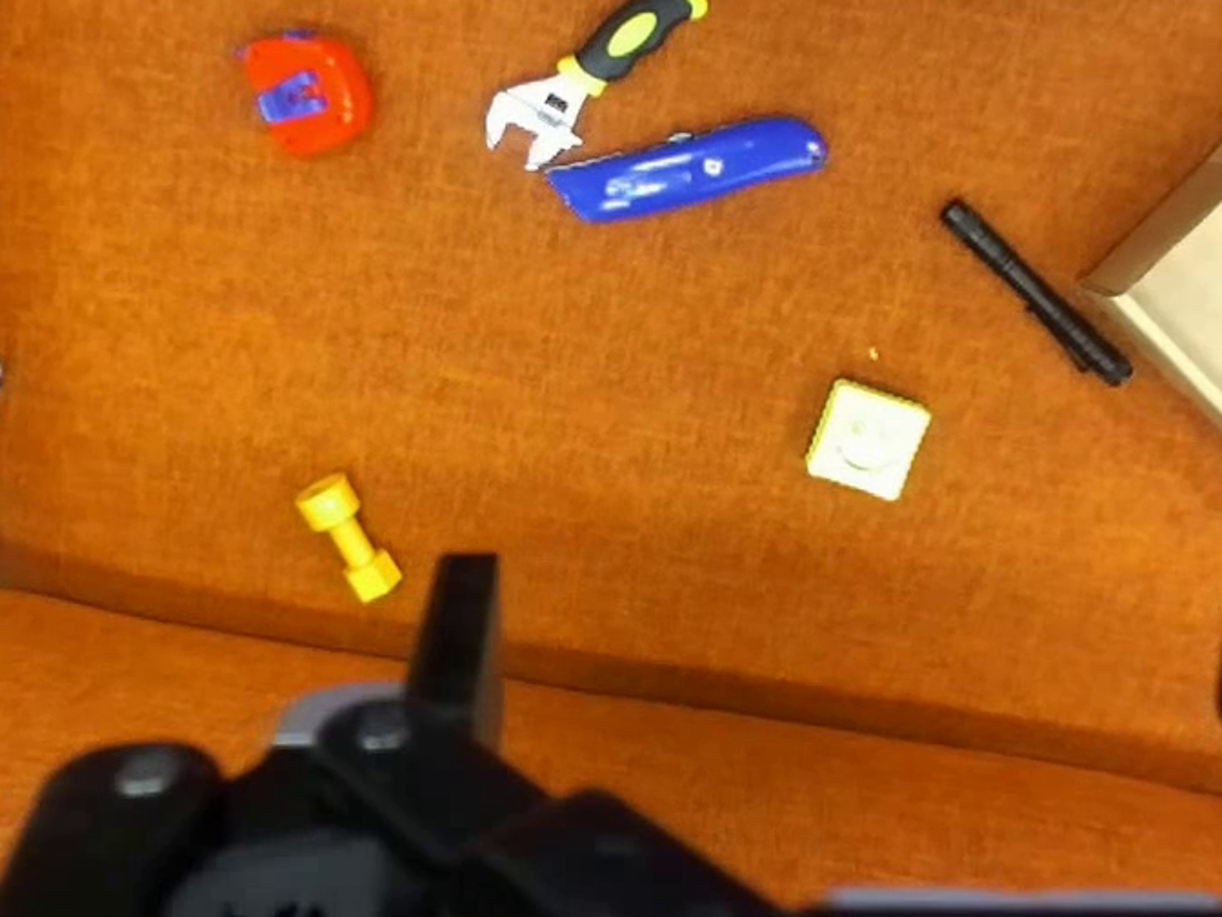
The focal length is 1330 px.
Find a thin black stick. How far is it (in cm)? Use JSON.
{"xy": [1033, 290], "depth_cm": 68.2}
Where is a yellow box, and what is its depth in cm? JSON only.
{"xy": [870, 439], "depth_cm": 71.3}
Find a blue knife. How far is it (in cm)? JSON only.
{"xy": [688, 166], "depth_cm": 67.8}
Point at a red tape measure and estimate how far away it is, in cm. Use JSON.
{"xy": [310, 95], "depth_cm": 66.8}
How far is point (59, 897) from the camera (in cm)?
9.3
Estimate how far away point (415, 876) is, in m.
0.10
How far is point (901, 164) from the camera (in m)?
0.69
